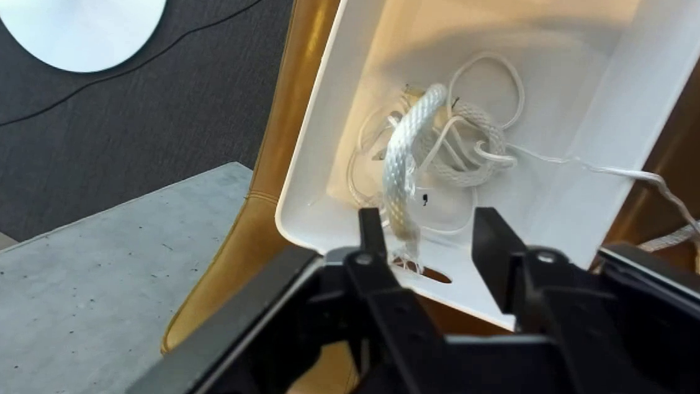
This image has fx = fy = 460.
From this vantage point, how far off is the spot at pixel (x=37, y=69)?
4.8 ft
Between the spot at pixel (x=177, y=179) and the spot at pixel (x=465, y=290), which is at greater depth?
the spot at pixel (x=177, y=179)
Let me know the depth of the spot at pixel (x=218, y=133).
4.7 ft
